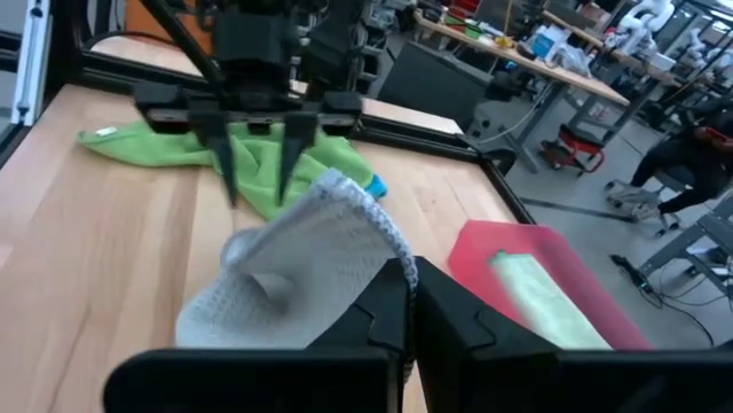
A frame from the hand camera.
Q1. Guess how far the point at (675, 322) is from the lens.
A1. 2201 mm.

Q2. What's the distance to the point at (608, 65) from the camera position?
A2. 3258 mm.

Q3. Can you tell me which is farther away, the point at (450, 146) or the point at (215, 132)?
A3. The point at (450, 146).

